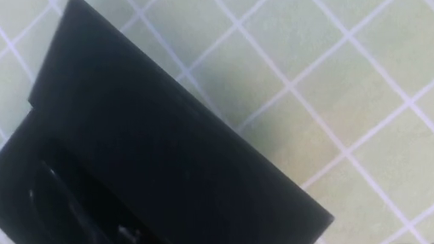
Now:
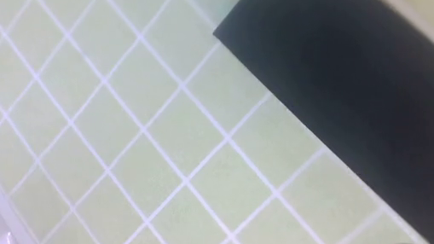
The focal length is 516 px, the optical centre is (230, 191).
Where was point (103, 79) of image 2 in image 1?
out of view
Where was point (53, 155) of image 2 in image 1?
out of view
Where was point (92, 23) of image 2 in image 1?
out of view
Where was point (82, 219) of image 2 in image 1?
out of view
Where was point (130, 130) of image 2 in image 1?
out of view
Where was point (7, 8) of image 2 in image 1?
out of view
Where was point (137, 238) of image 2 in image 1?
out of view
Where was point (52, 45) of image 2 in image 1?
out of view
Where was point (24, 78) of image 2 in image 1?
out of view
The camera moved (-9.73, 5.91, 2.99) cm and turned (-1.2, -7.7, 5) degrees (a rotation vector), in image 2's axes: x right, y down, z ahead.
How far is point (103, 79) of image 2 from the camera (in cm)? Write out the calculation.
Match in image 1: out of view, so can't triangulate
Estimated depth: about 36.8 cm
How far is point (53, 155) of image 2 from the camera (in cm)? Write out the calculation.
Match in image 1: out of view, so can't triangulate
Estimated depth: about 38.4 cm
